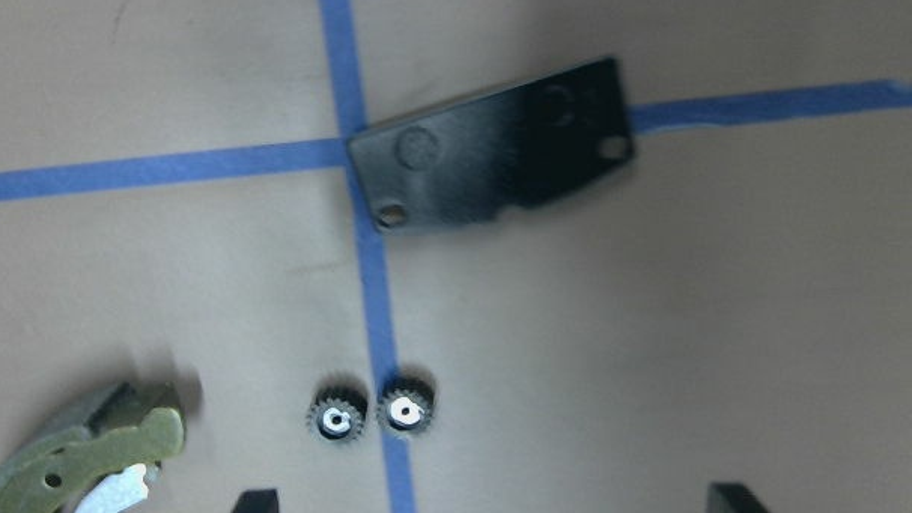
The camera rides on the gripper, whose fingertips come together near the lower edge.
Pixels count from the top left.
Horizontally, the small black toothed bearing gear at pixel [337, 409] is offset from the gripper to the left.
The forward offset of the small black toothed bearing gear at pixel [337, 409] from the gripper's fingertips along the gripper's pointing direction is 9.7 cm.
